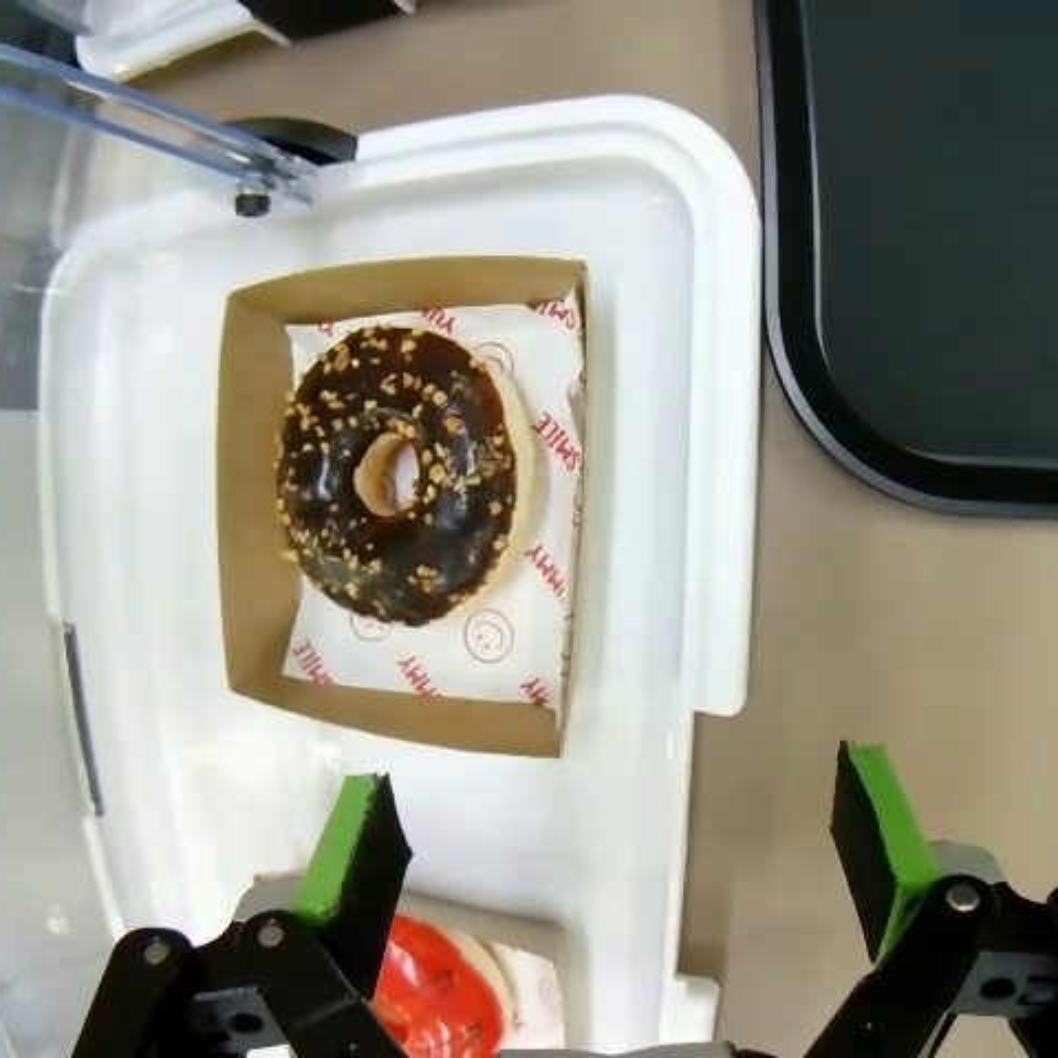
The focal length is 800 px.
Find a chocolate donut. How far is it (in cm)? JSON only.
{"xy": [397, 386], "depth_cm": 22.8}
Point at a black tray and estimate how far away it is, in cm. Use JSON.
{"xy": [1019, 192], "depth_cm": 19.9}
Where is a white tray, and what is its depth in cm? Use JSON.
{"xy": [221, 781], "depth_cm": 32.2}
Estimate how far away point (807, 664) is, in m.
0.24
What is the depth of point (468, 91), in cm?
25.0
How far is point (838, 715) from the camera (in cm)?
23.7
